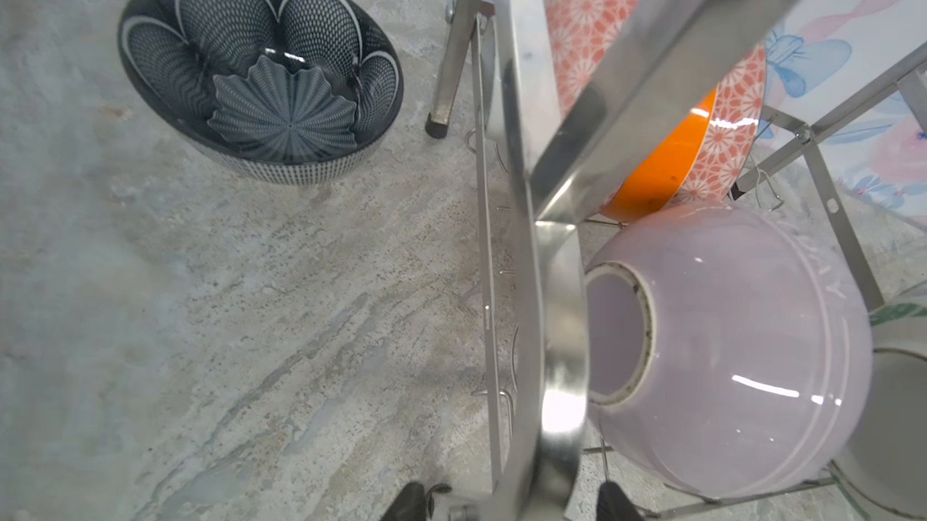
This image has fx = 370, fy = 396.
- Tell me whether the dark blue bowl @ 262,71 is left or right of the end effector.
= left
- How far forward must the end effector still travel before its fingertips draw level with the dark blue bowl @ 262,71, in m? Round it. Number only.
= 0.18
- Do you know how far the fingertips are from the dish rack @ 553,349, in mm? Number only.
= 43
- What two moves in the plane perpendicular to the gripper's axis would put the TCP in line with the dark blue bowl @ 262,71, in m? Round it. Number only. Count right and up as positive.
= (-0.14, 0.09)
